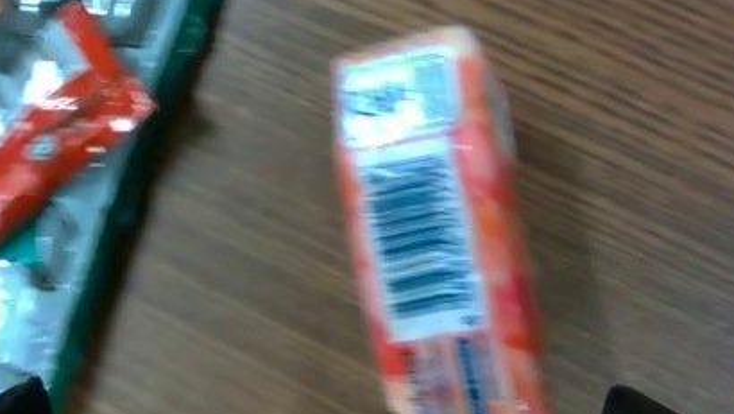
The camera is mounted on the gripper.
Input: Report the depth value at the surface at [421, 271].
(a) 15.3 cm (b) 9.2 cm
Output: b
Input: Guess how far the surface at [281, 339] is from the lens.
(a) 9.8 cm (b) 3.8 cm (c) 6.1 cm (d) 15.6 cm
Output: d
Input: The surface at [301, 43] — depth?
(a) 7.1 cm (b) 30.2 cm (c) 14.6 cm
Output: c
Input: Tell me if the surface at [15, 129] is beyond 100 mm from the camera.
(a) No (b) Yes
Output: b
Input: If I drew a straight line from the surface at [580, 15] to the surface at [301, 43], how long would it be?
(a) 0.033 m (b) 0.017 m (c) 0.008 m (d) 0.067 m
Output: d
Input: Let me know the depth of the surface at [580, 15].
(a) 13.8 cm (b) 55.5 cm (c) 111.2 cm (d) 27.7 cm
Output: a
